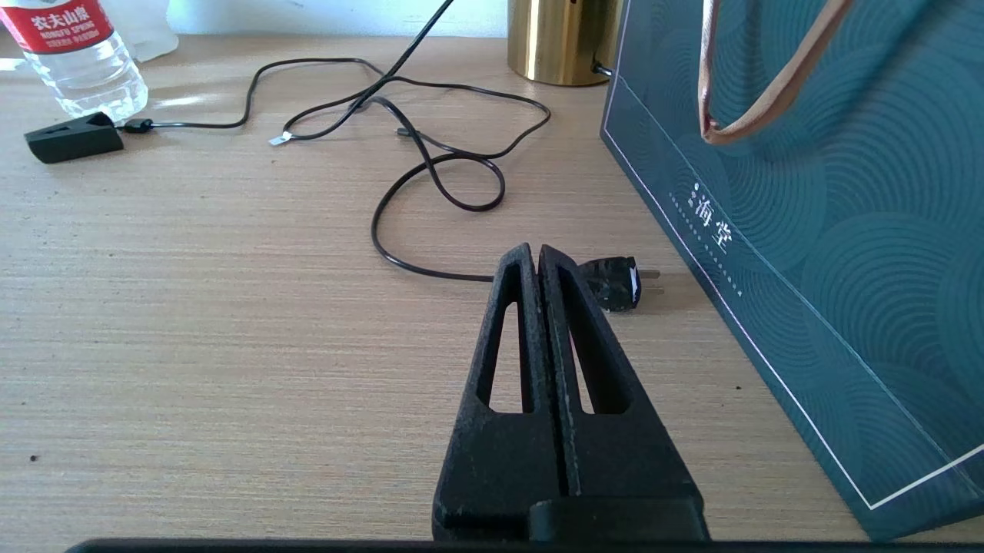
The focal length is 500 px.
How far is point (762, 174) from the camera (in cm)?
23.0
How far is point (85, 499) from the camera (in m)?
0.220
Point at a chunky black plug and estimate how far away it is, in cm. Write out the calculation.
Pixel: (616, 283)
Endpoints: (606, 257), (621, 312)
Span in the image = √((621 - 606)² + (312 - 257)²) = 57 px
Actual span ≈ 3.2 cm
Depth = focal length · actual span / span in the image = 500 · 3.2 / 57 = 28.1 cm
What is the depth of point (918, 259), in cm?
16.4
